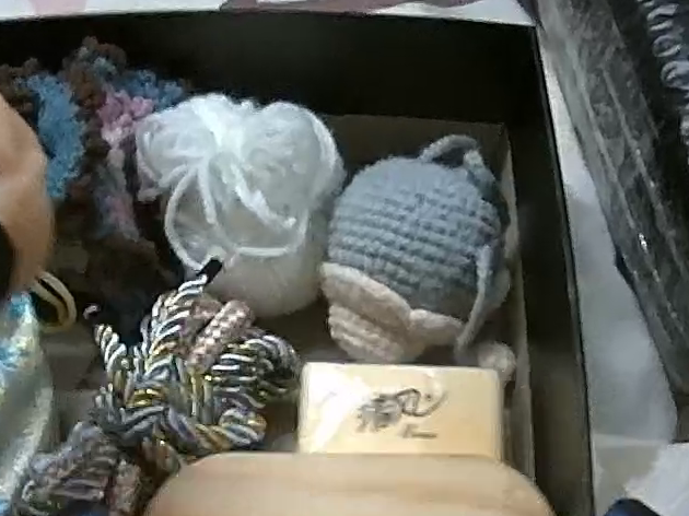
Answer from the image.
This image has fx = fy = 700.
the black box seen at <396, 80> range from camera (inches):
9
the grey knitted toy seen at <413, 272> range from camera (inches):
8
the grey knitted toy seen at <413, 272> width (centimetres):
5
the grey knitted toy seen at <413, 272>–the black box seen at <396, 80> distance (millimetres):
72
